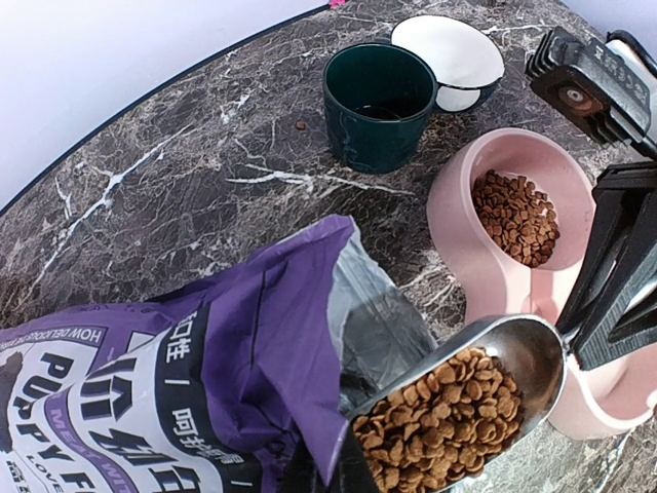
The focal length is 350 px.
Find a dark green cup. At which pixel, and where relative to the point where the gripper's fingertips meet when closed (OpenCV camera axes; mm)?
[378,98], offset (52, -194, 214)

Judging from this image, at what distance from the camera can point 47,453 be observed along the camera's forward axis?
0.095 meters

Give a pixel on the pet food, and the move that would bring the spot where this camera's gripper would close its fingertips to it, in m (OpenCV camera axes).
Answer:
(443, 416), offset (0.045, 0.010, 0.026)

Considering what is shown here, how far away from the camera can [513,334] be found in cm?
12.5

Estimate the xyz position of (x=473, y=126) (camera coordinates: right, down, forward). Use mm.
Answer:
(158, -125, 325)

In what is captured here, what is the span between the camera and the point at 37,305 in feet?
0.944

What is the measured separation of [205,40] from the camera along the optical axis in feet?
1.228

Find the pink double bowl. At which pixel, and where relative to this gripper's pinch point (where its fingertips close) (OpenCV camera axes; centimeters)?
(462, 241), offset (10.6, -5.9, 16.1)

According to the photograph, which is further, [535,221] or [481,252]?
[535,221]

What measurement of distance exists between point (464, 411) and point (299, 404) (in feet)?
0.248

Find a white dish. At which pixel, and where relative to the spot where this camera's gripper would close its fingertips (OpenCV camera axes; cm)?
[450,51], offset (13.5, -26.1, 22.3)

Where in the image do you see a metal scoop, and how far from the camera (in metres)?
[518,354], 0.128 metres

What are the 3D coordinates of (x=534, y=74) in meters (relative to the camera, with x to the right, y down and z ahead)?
(0.086, -0.070, 0.111)

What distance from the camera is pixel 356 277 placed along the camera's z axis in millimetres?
159

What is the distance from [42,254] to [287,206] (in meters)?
0.281

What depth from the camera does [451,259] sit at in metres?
0.272

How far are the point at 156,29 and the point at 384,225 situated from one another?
0.335 metres

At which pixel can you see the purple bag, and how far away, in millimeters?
(175,395), 97 millimeters

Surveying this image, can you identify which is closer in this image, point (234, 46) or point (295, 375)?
point (295, 375)

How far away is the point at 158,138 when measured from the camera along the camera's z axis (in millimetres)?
340

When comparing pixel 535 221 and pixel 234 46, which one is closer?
pixel 535 221

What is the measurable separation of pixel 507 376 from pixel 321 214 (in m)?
0.208

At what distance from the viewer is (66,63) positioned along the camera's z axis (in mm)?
278
